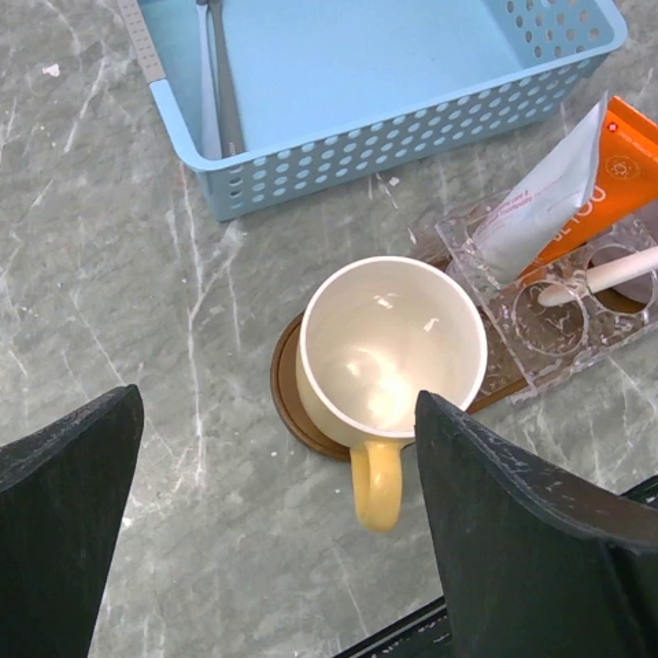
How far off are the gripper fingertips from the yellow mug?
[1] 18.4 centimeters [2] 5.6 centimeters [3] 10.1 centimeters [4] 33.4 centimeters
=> 1
